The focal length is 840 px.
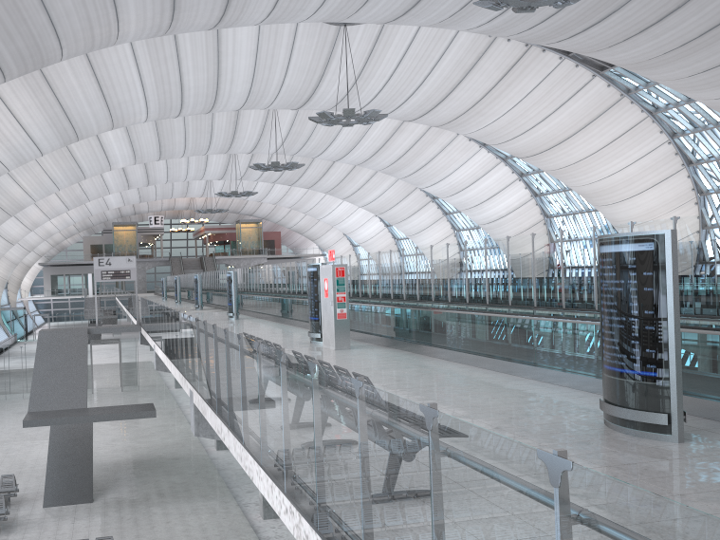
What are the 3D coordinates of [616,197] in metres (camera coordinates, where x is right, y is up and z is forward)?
(16.62, 4.68, 55.40)

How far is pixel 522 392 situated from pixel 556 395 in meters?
0.49

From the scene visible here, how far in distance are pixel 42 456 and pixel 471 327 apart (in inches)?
929

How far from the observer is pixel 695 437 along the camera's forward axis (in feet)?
25.2

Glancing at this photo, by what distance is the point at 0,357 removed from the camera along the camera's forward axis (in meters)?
48.2

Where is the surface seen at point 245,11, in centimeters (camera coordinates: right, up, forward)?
(-426, 955, 3113)

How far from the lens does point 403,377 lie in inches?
504

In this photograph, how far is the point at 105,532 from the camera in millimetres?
21874

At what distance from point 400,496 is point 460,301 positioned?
14815mm

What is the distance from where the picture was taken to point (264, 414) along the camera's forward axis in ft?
22.4

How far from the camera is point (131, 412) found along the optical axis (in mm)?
23561

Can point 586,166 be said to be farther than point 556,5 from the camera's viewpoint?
Yes

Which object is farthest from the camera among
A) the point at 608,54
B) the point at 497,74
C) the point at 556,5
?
the point at 497,74

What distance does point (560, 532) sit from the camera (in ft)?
7.86

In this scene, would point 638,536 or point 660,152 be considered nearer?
point 638,536

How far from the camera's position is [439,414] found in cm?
322

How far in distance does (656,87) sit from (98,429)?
3427 centimetres

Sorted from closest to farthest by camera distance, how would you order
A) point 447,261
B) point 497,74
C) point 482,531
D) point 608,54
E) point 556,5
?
point 482,531 < point 447,261 < point 556,5 < point 608,54 < point 497,74

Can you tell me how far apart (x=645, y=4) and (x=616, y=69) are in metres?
14.0

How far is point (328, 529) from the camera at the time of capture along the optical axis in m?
4.93

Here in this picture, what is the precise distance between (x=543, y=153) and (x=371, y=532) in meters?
52.2

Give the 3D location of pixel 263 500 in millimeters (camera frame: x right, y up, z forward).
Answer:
(-2667, -6349, 23008)

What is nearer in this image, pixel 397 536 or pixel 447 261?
pixel 397 536
